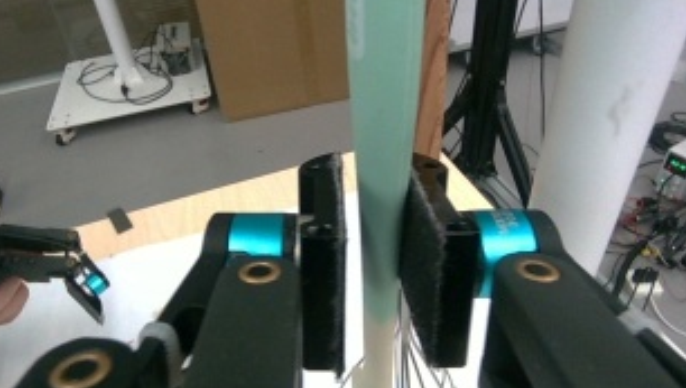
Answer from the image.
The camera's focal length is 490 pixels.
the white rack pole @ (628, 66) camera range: 0.09 m.
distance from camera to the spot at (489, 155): 1.53 m.
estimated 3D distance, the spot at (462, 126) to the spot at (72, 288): 1.34 m.
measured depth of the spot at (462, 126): 1.53 m.
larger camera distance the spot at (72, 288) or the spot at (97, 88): The spot at (97, 88).
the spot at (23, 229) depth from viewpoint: 0.34 m.
